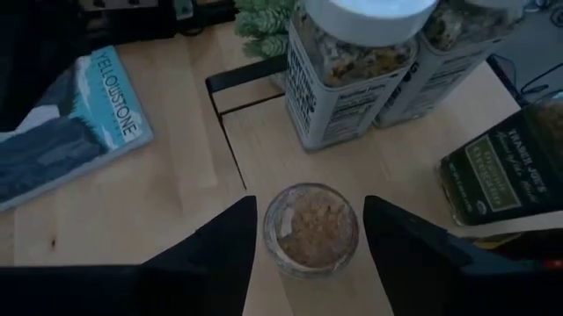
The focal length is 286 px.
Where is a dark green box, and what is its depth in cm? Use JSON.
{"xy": [505, 171], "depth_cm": 12.1}
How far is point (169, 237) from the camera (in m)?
0.30
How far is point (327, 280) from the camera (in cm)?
14.8
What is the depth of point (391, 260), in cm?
8.4
